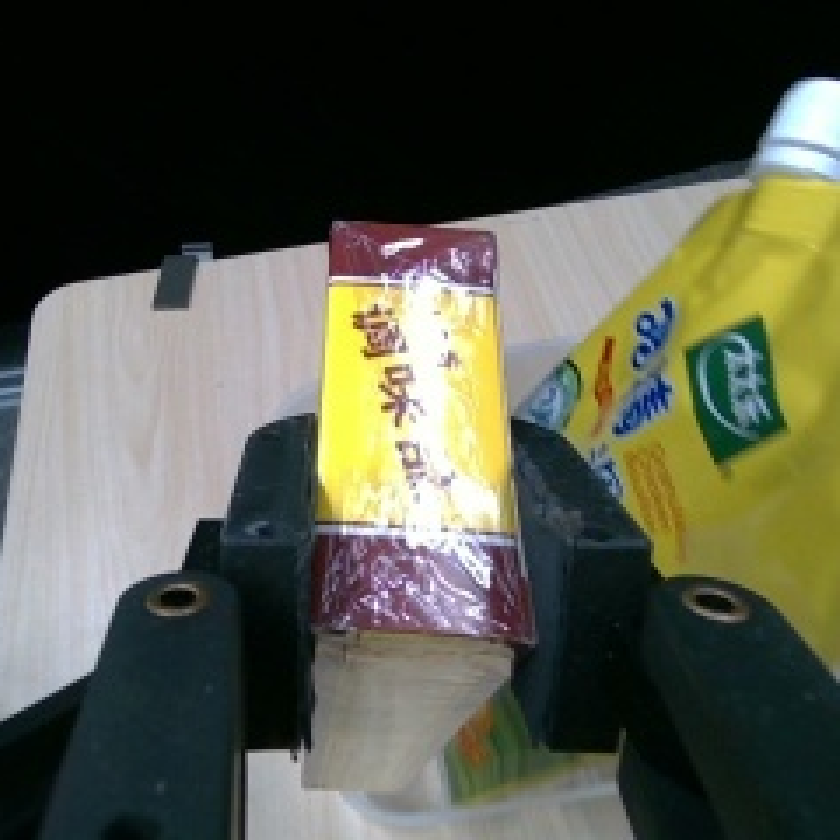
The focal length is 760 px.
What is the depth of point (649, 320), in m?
0.219
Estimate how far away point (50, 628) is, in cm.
33.2
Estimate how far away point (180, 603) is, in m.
0.071
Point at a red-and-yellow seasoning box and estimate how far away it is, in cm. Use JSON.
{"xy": [414, 565], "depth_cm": 8.2}
